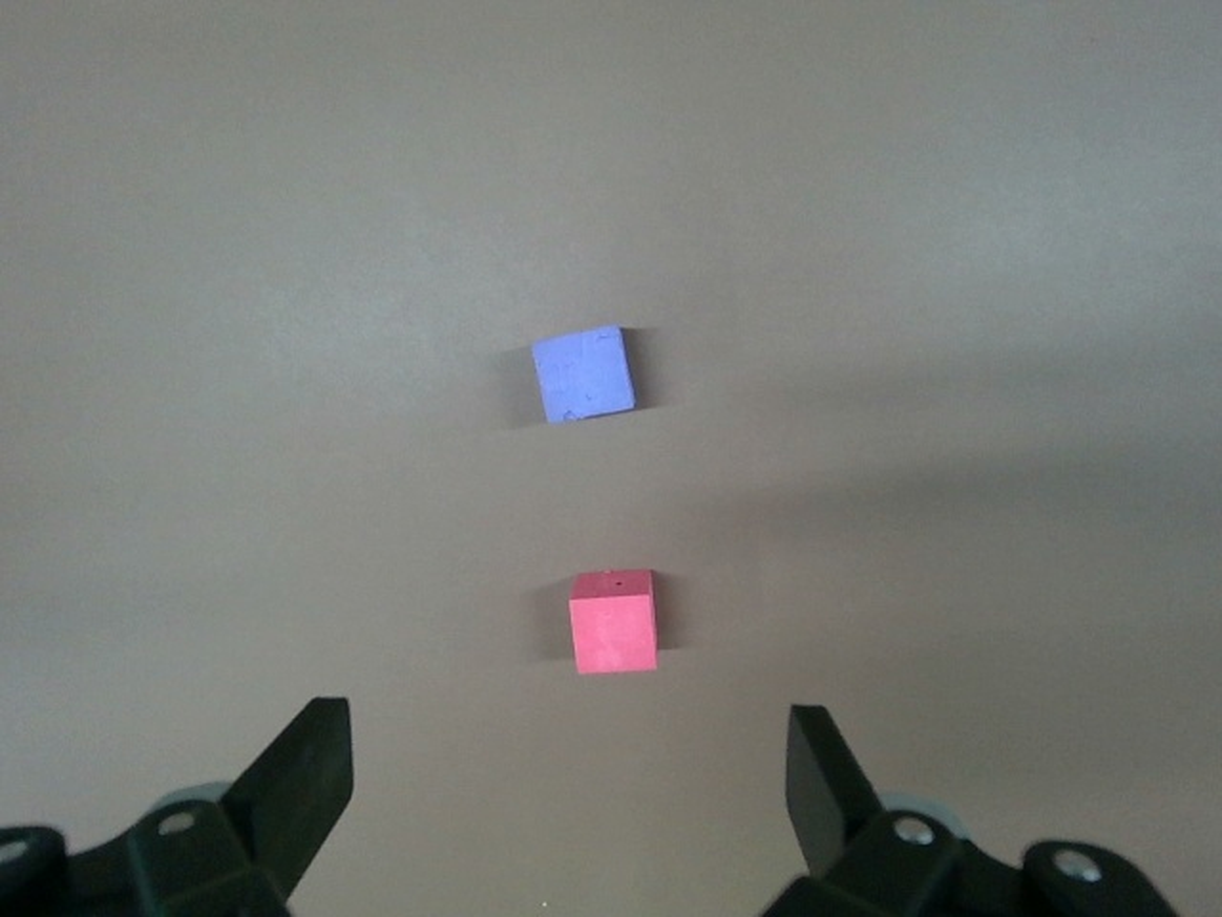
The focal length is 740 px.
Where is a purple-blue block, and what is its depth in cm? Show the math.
Pixel: (583, 367)
Edge pixels: (539, 383), (627, 366)
Size in the image = √((627 - 539)² + (383 - 366)²) = 90 px
Physical size ≈ 6.3 cm
Depth = focal length × physical size / size in the image = 740 × 6.3 / 90 = 51.8 cm
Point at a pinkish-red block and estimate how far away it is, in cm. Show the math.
Pixel: (613, 600)
Edge pixels: (609, 571), (616, 672)
Size in the image = √((616 - 609)² + (672 - 571)²) = 101 px
Physical size ≈ 7.8 cm
Depth = focal length × physical size / size in the image = 740 × 7.8 / 101 = 57.1 cm
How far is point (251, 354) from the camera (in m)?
0.59
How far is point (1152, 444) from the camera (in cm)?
56.3
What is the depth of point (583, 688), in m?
0.62
